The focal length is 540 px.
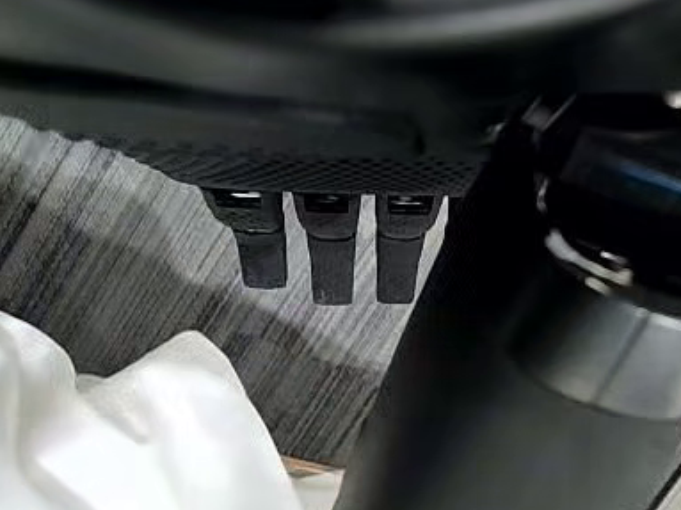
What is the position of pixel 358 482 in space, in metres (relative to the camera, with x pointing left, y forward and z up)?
(-0.003, 0.074, -0.032)

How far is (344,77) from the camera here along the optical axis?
0.055m

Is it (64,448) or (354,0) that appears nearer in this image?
(354,0)

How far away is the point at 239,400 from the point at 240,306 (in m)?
0.479

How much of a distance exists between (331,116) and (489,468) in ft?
0.139

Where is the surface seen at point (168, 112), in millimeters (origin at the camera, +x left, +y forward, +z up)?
(18, 62, 15)

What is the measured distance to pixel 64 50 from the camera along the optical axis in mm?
58

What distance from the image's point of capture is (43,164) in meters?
0.617

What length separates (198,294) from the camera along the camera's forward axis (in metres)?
0.727

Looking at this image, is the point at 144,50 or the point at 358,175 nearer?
the point at 144,50

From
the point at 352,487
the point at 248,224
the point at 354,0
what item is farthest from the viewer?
the point at 248,224

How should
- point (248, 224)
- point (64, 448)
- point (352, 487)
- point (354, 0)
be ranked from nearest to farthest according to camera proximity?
1. point (354, 0)
2. point (352, 487)
3. point (248, 224)
4. point (64, 448)

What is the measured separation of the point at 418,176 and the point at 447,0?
0.126 feet

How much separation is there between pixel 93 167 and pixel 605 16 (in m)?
0.663

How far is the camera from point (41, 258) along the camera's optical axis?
642 mm

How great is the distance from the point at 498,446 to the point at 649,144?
0.036 meters

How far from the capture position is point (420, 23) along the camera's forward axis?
0.052 meters

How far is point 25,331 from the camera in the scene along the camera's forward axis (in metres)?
0.268

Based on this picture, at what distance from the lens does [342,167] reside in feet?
0.283

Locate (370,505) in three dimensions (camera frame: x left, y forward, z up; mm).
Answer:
(-4, 70, -33)

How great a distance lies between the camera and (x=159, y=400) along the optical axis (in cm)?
26.3

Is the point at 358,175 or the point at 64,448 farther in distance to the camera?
the point at 64,448
